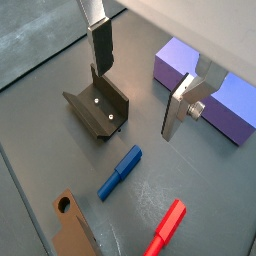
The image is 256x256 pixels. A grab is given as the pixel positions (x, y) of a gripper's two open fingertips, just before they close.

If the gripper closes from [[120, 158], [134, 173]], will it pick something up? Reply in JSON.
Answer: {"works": true}

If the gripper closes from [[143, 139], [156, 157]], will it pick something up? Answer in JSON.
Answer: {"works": false, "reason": "misses"}

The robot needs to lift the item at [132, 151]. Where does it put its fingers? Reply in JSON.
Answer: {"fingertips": [[112, 164], [128, 184]]}

